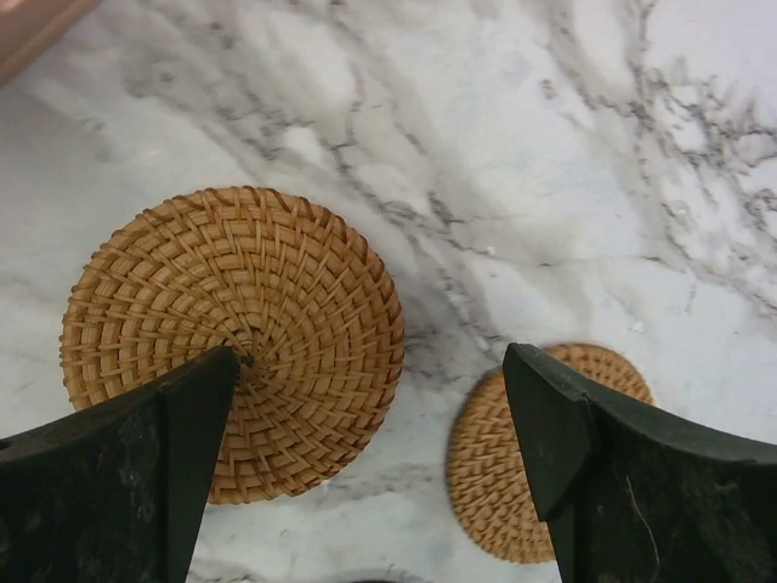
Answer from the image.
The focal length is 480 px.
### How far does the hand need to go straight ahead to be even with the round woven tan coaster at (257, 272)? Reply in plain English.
For the fingertips to be even with the round woven tan coaster at (257, 272), the arm must advance 20 millimetres.

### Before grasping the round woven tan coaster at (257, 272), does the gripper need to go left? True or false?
True

